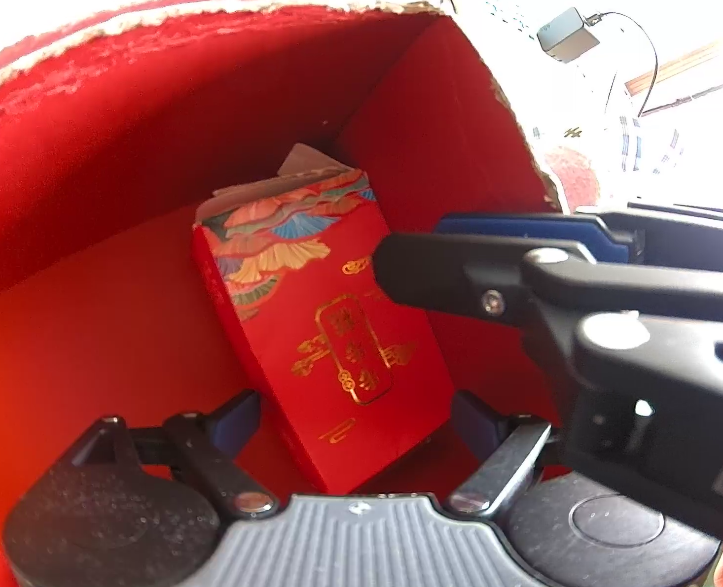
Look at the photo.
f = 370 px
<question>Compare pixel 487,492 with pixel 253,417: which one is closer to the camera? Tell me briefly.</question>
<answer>Pixel 487,492 sits closer.</answer>
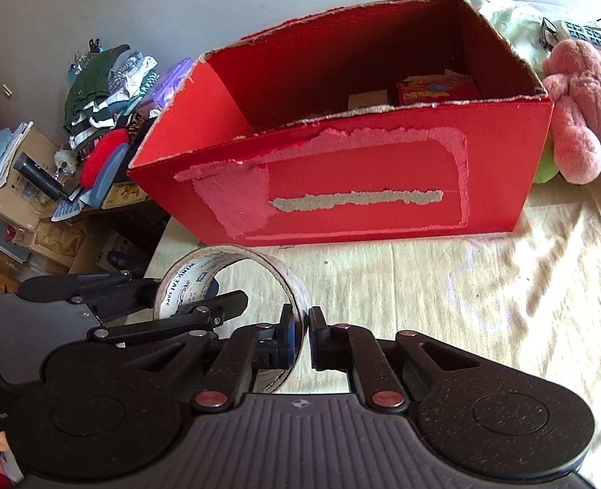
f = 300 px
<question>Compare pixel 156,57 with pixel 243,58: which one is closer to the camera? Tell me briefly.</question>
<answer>Pixel 243,58 sits closer.</answer>
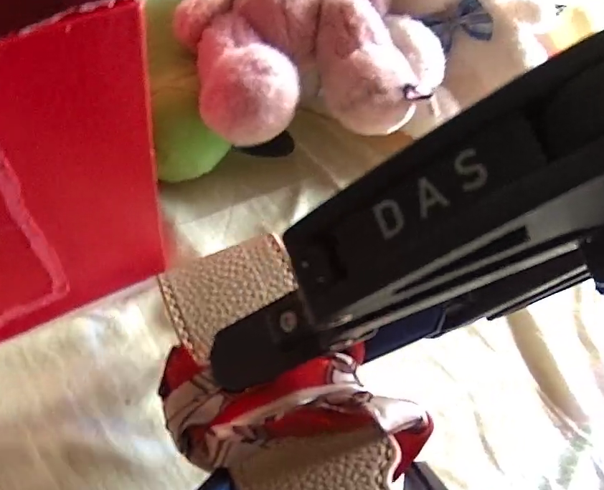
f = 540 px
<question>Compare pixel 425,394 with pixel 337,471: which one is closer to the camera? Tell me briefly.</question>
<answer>Pixel 337,471 sits closer.</answer>
